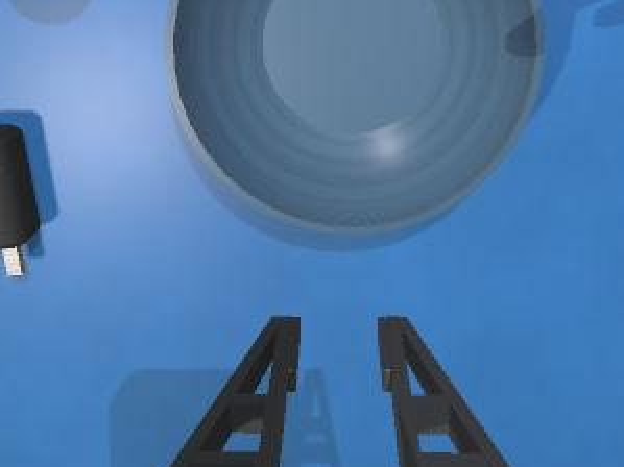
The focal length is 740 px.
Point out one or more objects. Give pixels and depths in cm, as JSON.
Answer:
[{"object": "bowl", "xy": [355, 42], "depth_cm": 28.1}]

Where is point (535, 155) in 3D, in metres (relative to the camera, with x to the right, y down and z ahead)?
(0.092, -0.032, 0.300)

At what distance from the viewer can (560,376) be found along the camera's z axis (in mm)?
340

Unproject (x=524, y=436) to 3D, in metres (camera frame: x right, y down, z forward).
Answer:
(0.102, 0.097, 0.354)

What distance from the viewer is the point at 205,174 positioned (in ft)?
1.016

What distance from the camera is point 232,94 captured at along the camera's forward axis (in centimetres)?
28.1

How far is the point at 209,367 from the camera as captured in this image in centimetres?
34.7

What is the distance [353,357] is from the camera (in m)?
0.341

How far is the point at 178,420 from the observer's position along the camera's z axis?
1.179 feet

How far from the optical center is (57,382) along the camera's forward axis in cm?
35.4

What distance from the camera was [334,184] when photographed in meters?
0.290
